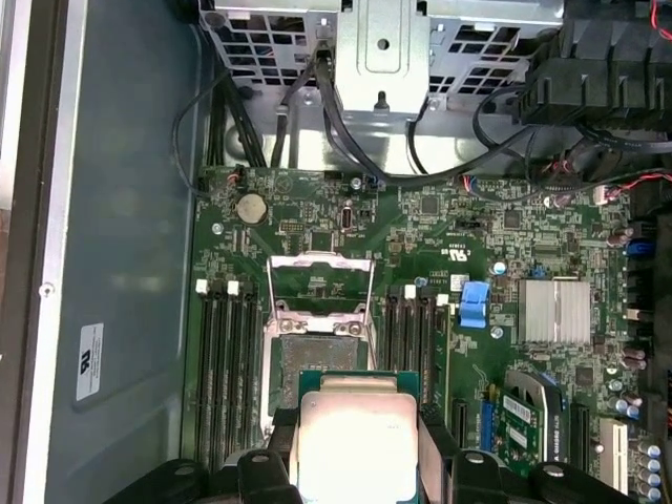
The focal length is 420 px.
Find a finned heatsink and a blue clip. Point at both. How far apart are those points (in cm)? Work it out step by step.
Finned heatsink: pixel (555, 309), depth ≈ 27.3 cm
Blue clip: pixel (475, 305), depth ≈ 28.1 cm
Difference across the image ≈ 5.1 cm
Depth difference = 28.1 - 27.3 = 0.8 cm
Total distance = sqrt(difference across the image^2 + depth difference^2) = sqrt(5.1^2 + 0.8^2) = 5.2 cm
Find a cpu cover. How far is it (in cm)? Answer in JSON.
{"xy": [320, 281], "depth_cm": 28.6}
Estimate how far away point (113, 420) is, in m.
0.20
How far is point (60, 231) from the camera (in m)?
0.14
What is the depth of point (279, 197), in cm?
29.0
